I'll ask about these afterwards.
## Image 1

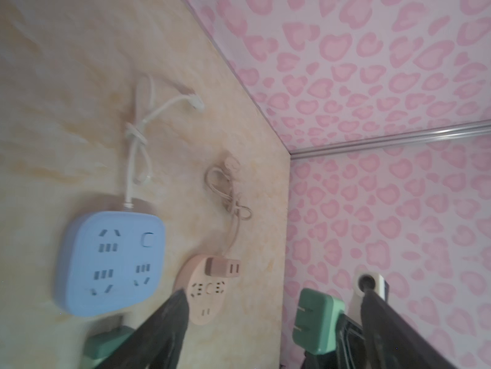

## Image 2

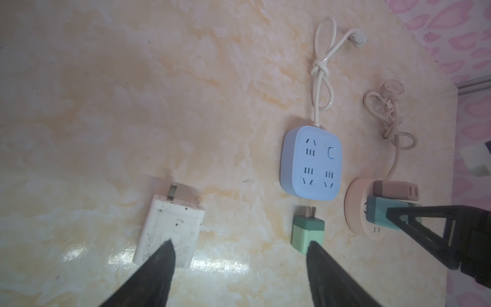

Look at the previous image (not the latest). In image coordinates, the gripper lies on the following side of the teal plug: left.
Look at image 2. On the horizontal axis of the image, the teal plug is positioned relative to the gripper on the right.
